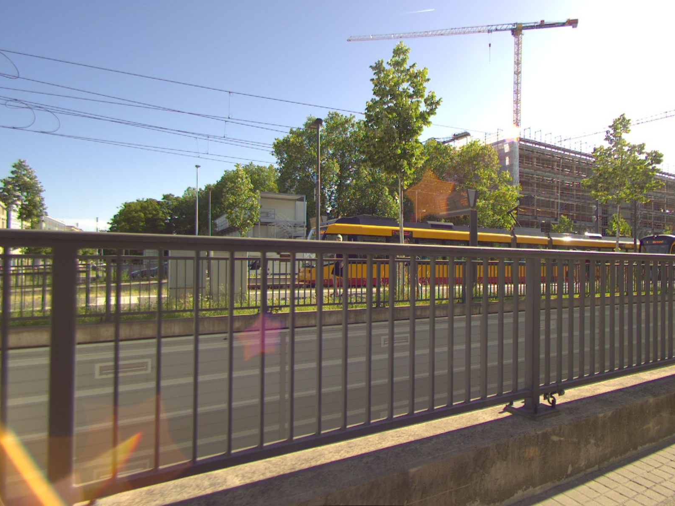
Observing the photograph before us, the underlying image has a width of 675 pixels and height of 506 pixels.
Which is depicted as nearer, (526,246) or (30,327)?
(526,246)

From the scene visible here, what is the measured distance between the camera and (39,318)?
22.1ft

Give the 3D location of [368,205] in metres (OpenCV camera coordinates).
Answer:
(4.39, -6.48, 58.21)

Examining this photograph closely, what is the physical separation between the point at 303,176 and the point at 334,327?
50.1 m

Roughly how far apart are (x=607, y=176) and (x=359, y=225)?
10252mm

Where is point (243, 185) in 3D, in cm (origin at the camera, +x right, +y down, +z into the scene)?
(-524, -362, 2371)

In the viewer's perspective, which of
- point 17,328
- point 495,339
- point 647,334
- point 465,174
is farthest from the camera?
point 465,174

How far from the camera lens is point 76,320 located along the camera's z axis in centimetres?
645

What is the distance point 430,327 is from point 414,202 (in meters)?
43.4

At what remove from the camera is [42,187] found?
65.9ft

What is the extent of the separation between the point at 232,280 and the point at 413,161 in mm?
5507

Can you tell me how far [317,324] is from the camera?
316 inches

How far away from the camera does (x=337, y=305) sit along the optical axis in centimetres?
833

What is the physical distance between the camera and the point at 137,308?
8307mm

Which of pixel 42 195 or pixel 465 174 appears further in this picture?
pixel 465 174

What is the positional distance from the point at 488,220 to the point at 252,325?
2912 cm

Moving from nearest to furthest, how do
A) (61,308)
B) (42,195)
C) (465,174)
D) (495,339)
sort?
(61,308) < (495,339) < (42,195) < (465,174)

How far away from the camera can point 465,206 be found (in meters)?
13.4

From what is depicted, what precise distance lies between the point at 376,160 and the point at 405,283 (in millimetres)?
8790

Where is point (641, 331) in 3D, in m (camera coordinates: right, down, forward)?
(2.46, 0.62, 3.21)

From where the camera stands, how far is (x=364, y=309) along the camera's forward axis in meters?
8.55

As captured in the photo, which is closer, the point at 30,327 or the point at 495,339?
the point at 30,327

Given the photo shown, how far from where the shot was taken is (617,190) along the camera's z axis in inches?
587
